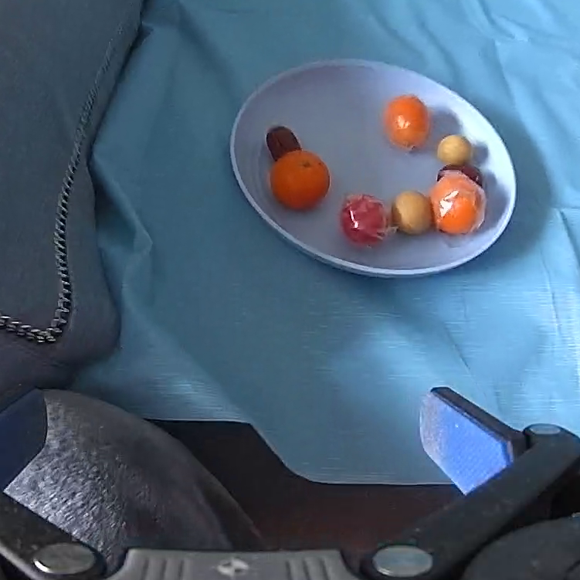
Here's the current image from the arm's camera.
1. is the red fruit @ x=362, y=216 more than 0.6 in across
yes
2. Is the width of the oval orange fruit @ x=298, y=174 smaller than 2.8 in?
yes
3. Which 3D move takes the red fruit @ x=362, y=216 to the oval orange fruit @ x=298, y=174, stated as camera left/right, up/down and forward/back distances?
1.5 in to the left, 1.1 in up, 0.6 in forward
